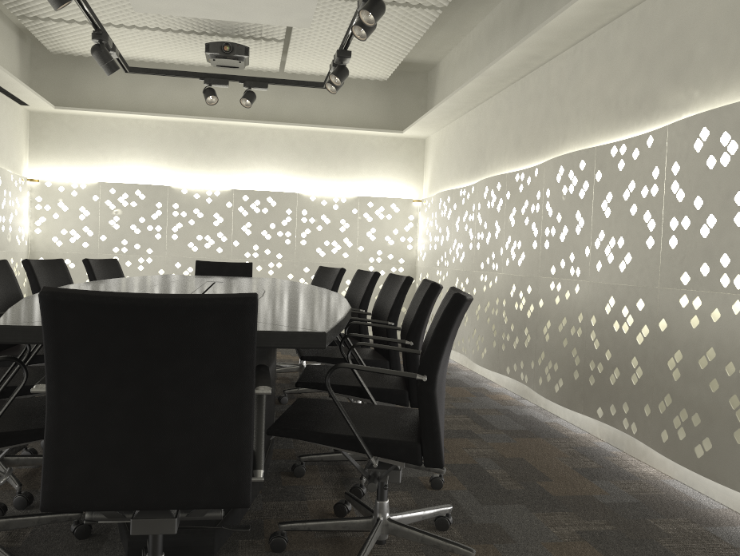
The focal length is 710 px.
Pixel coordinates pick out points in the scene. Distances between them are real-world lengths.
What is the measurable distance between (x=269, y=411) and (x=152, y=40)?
4.06m

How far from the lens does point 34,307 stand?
1977 mm

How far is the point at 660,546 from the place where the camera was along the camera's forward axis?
212 centimetres

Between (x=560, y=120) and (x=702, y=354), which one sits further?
(x=560, y=120)

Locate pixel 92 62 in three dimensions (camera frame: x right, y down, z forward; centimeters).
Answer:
(-254, -198, 652)

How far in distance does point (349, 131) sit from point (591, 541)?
17.1ft

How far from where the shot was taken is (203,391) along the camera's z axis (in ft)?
4.71

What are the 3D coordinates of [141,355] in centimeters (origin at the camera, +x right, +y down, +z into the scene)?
(-45, 15, 138)

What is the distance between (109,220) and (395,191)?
271cm

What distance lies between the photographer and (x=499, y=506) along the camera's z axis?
2.42m

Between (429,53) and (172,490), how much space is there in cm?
561

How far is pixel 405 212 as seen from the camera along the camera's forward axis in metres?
6.92

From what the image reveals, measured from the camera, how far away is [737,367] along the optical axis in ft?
7.84

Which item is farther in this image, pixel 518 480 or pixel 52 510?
pixel 518 480

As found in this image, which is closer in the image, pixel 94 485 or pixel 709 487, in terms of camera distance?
pixel 94 485

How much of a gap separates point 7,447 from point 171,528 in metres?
0.52

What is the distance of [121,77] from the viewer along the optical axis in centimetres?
656

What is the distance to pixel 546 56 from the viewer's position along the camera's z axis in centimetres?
407

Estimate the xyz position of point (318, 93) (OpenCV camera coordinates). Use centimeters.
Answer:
(-50, -178, 688)

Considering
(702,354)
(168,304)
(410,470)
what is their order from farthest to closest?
(410,470), (702,354), (168,304)

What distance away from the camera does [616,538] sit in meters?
2.17

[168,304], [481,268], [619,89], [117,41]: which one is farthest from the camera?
[117,41]

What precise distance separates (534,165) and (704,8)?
165 centimetres
